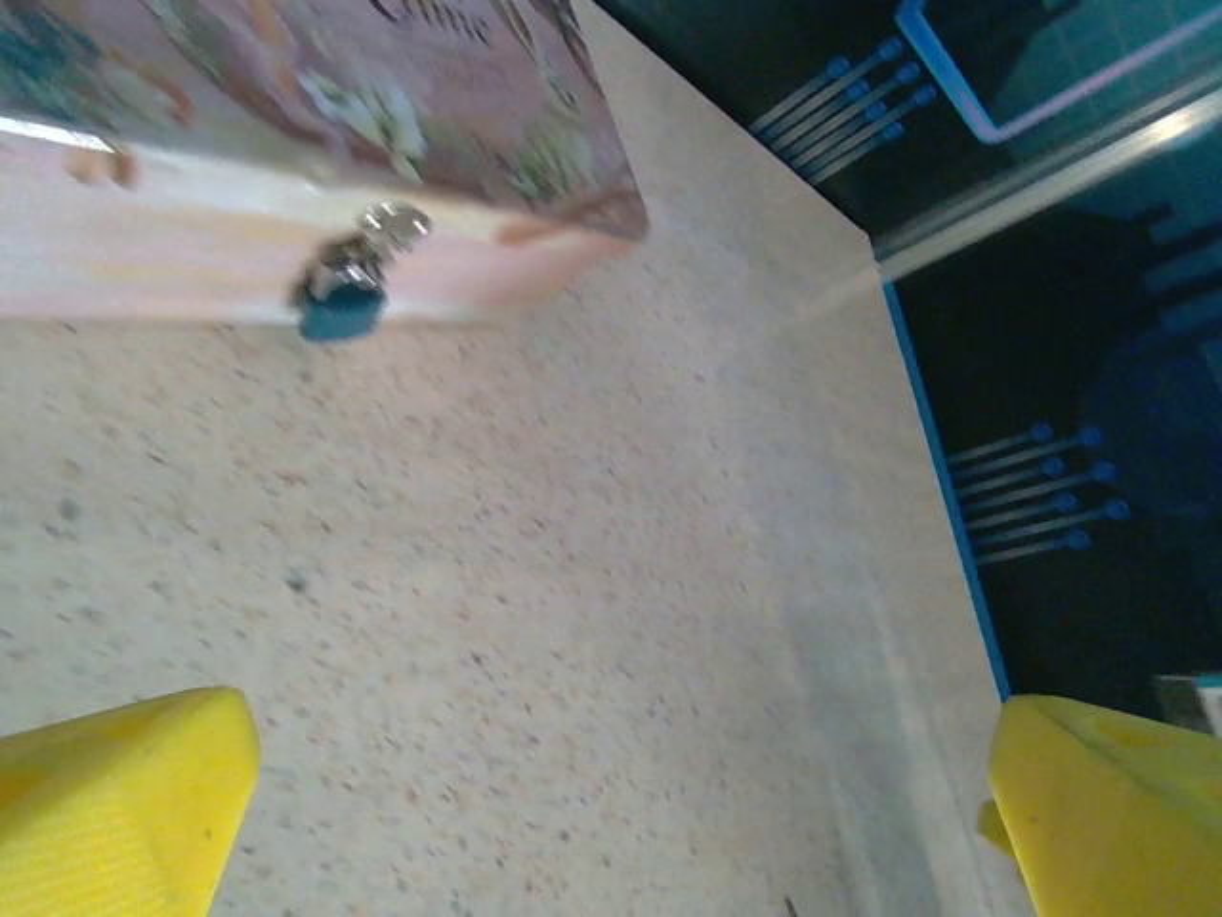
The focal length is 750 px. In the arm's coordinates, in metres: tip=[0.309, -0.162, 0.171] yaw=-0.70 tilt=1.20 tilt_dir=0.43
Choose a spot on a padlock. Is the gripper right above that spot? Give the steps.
Padlock: pixel (344, 291)
Where the gripper would land: (156, 803)
Offset right in the picture ≈ -0.005 m, after correcting for the viewing angle (in raw pixels, the point is right of the landing spot)
Offset up in the picture ≈ 0.141 m
Picture right, in the arm's axes = (cos(yaw), sin(yaw)) = (cos(-0.70), sin(-0.70)) = (0.765, -0.644)
Picture up, in the arm's axes = (-sin(yaw), cos(yaw)) = (0.644, 0.765)
Move = offset right × picture right + offset up × picture up = -0.005 × (0.765, -0.644) + 0.141 × (0.644, 0.765) = (0.087, 0.111) m
Target = tip + move = (0.309, -0.162) + (0.087, 0.111) = (0.396, -0.051) m
Distance to move = √(0.087² + 0.111²) = 0.141 m
Lined up (within 0.02 m)? 0.141 ≥ 0.02, so no
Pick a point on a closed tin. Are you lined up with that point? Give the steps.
Closed tin: pixel (287, 117)
Where the gripper would land: (156, 803)
Offset right in the picture ≈ -0.045 m, after correcting for the viewing angle (in raw pixels, the point is right of the landing spot)
Offset up in the picture ≈ 0.145 m
Picture right, in the arm's axes = (cos(yaw), sin(yaw)) = (cos(-0.70), sin(-0.70)) = (0.765, -0.644)
Picture up, in the arm's axes = (-sin(yaw), cos(yaw)) = (0.644, 0.765)
Move = offset right × picture right + offset up × picture up = -0.045 × (0.765, -0.644) + 0.145 × (0.644, 0.765) = (0.059, 0.140) m
Target = tip + move = (0.309, -0.162) + (0.059, 0.140) = (0.368, -0.022) m
Distance to move = √(0.059² + 0.140²) = 0.152 m
Lined up (within 0.02 m)? 0.152 ≥ 0.02, so no
